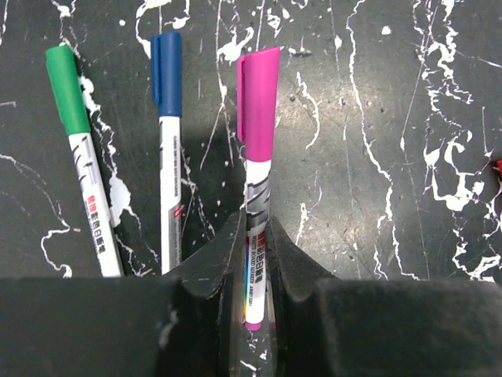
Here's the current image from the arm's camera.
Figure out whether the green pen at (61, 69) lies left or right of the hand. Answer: Left.
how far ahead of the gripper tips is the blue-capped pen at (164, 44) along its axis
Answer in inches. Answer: Around 2.6 inches.
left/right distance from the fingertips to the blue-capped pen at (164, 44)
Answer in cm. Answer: Left 4.4 centimetres.
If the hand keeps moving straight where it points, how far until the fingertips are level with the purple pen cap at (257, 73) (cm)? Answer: Around 2.0 centimetres.
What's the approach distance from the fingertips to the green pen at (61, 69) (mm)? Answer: Around 57 millimetres.
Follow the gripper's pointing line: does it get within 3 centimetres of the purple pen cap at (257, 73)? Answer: No.
